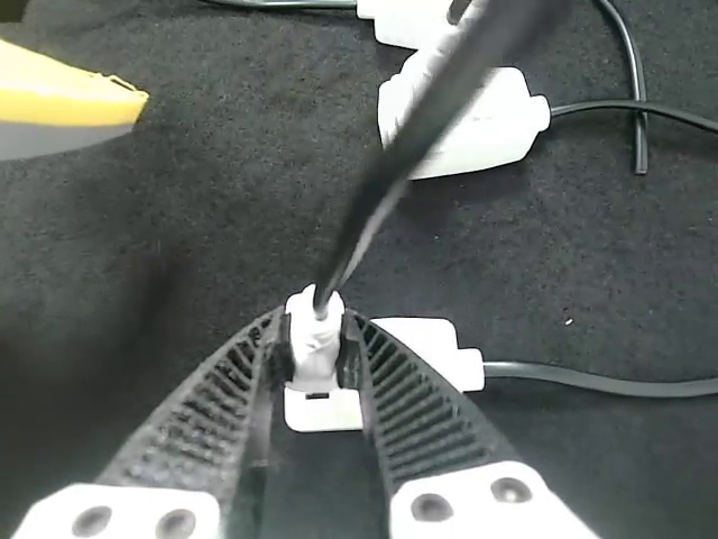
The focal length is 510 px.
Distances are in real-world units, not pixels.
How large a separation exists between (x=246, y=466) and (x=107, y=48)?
170 millimetres

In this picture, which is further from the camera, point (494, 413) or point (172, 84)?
point (172, 84)

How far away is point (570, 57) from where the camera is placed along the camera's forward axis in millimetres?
183

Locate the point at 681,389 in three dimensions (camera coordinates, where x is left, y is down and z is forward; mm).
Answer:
(-96, 37, 150)

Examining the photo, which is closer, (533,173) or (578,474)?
(578,474)

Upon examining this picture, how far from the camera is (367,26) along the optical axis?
0.189 meters

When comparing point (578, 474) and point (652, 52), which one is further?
point (652, 52)

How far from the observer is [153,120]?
181mm

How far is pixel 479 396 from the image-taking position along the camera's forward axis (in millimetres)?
151

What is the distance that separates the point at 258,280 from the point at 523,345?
0.085 m

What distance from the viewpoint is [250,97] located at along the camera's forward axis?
18.2 cm

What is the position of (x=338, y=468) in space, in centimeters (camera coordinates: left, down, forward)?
(0.4, 5.9, 14.7)

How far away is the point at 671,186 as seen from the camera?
0.552 ft

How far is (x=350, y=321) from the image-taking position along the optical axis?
0.414 ft

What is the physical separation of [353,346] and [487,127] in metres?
0.083

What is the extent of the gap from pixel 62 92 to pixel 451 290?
116 millimetres

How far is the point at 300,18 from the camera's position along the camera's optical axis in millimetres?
191

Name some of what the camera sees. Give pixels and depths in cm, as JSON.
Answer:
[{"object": "small white two-prong plug", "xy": [311, 346], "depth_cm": 12.1}]
